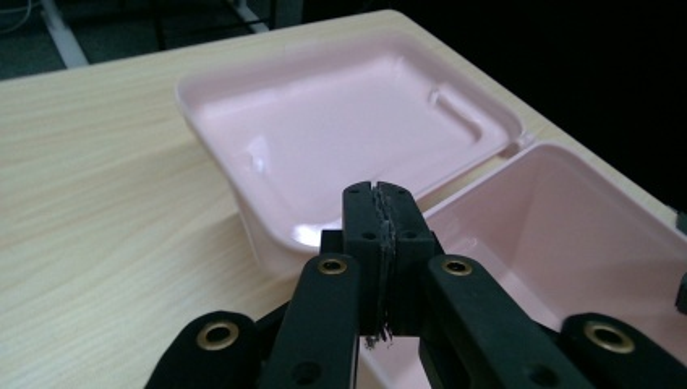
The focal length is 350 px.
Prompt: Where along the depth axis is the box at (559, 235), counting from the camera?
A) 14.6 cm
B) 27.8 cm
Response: B) 27.8 cm

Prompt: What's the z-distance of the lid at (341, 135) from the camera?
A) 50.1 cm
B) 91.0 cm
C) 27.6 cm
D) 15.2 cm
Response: C) 27.6 cm

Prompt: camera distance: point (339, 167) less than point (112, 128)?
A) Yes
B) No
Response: A) Yes

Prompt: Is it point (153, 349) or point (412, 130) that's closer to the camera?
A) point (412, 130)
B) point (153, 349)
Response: B) point (153, 349)

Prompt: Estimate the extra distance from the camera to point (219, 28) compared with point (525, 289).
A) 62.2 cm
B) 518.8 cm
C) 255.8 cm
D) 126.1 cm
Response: D) 126.1 cm

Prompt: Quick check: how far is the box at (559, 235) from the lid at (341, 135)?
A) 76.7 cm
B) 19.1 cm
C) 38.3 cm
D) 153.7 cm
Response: B) 19.1 cm

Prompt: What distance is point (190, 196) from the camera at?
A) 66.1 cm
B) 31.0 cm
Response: B) 31.0 cm

